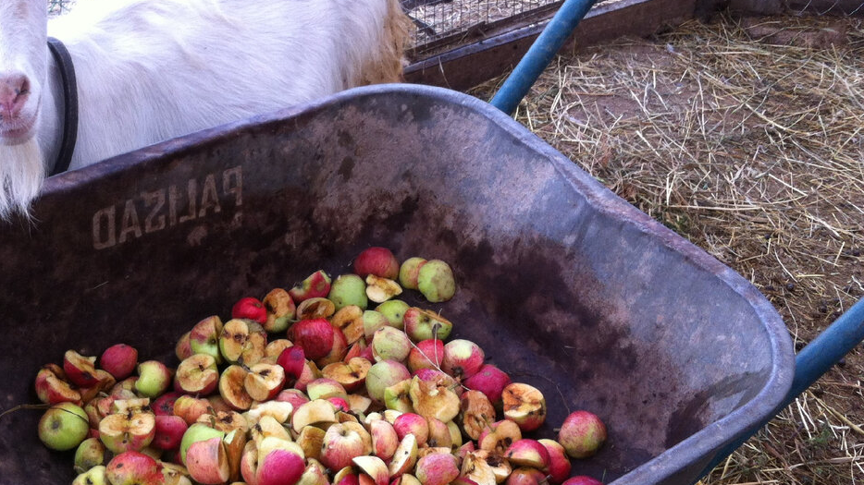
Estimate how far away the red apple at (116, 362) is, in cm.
208.0
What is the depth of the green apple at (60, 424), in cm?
189.1
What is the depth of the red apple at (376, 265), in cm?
234.0
